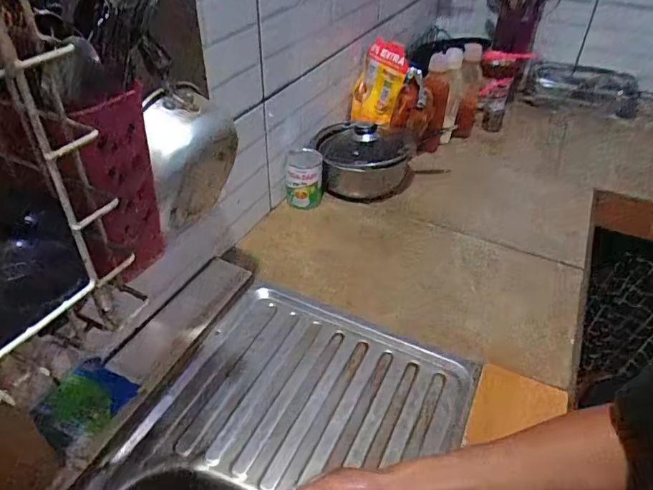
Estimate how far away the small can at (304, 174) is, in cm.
102.2
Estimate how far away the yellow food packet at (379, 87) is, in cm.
112.8
